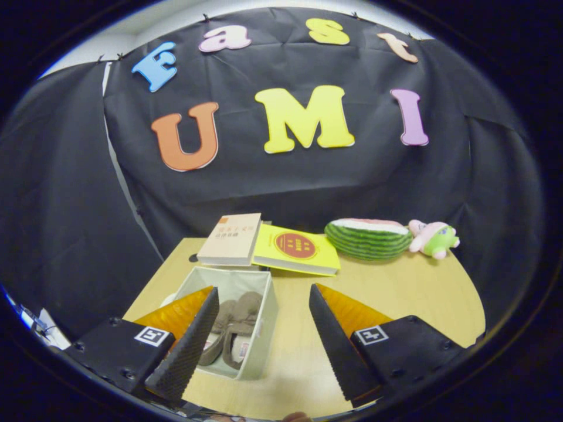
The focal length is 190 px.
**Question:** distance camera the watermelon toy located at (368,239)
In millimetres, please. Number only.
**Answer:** 521

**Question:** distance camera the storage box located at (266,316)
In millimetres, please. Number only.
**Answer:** 304

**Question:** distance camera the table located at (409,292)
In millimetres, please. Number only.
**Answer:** 409

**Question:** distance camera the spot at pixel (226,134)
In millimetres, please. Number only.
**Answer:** 702

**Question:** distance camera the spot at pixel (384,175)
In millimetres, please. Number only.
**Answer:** 705

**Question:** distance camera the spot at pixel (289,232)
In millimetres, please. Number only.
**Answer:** 648

